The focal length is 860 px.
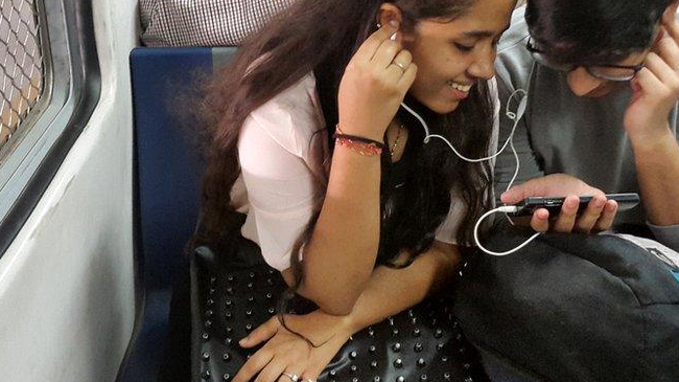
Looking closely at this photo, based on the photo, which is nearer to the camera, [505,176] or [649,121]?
[649,121]

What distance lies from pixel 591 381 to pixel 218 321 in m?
0.54

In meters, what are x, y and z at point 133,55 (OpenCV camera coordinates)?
(-0.40, -0.26, 1.69)

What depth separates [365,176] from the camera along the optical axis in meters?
1.18

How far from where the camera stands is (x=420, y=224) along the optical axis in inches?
54.2

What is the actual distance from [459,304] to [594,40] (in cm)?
43

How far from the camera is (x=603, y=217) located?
1.29 m

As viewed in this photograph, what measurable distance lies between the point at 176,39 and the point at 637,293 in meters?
1.09

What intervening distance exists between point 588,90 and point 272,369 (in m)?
0.62

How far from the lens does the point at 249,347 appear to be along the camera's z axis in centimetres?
127

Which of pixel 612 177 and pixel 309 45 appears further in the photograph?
pixel 612 177

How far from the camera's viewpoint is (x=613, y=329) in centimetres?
116

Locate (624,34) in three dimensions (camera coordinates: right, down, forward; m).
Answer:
(0.38, -0.21, 1.13)

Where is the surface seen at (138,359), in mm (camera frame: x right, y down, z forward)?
(-371, 311, 1649)

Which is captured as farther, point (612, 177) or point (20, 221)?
point (612, 177)

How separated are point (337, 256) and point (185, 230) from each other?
65 cm

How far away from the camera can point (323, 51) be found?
4.01ft

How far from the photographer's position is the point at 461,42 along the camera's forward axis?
1.14m

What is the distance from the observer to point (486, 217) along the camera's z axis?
4.43 ft

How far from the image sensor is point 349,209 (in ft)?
3.95

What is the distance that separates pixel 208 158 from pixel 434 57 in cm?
47
